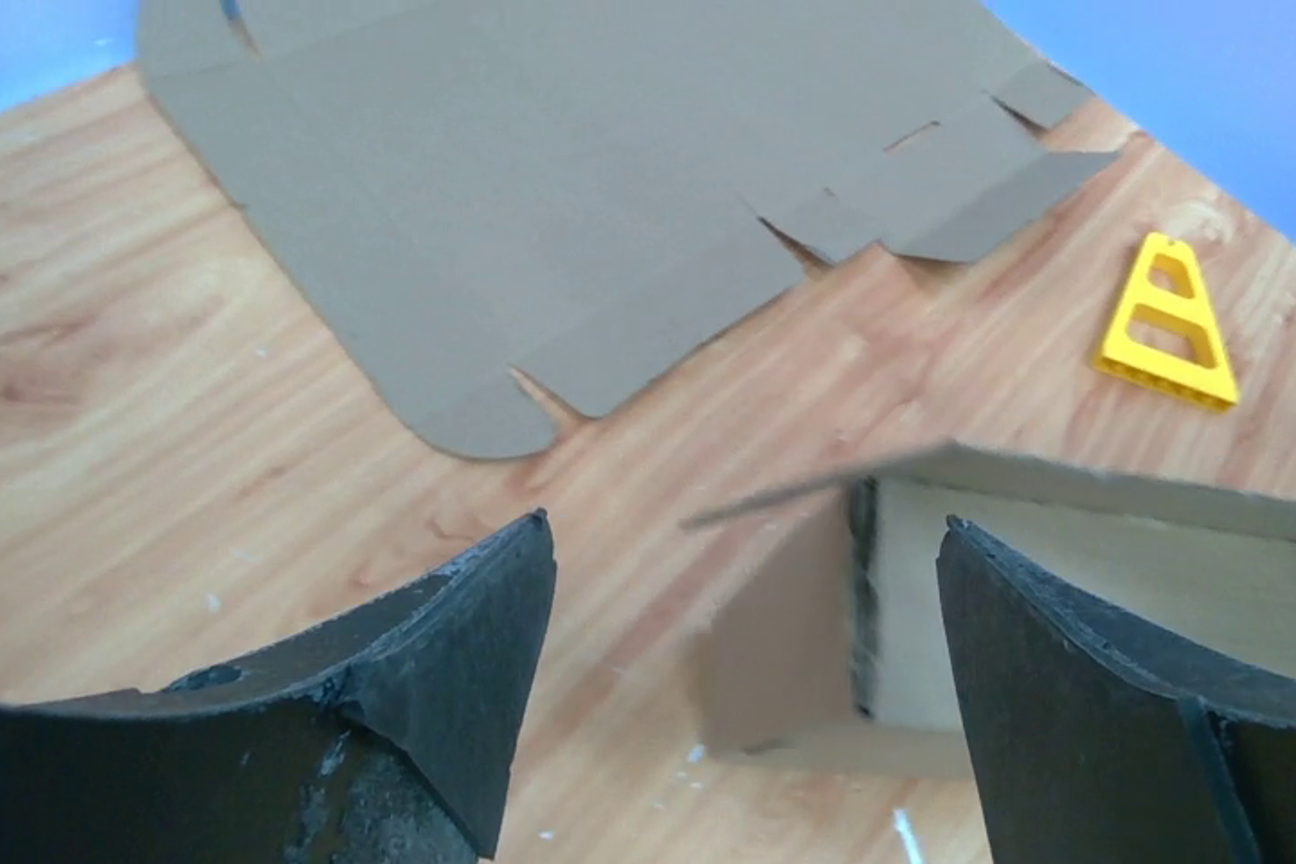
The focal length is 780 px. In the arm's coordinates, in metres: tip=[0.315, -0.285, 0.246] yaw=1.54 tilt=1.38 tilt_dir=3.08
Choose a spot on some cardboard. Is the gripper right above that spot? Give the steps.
Cardboard: pixel (503, 166)
Where the gripper would land: (655, 715)
Offset right in the picture ~ -0.113 m
Offset up in the picture ~ 0.305 m
Picture right, in the arm's axes = (cos(yaw), sin(yaw)) = (cos(1.54), sin(1.54)) = (0.031, 1.000)
Picture up, in the arm's axes = (-sin(yaw), cos(yaw)) = (-1.000, 0.031)
Move = offset right * picture right + offset up * picture up = -0.113 * (0.031, 1.000) + 0.305 * (-1.000, 0.031) = (-0.309, -0.104) m
Target = tip + move = (0.315, -0.285) + (-0.309, -0.104) = (0.006, -0.389) m
Length of the move = sqrt((-0.309)**2 + (-0.104)**2) = 0.326 m
Lined up (within 0.02 m)? 0.326 >= 0.02, so no
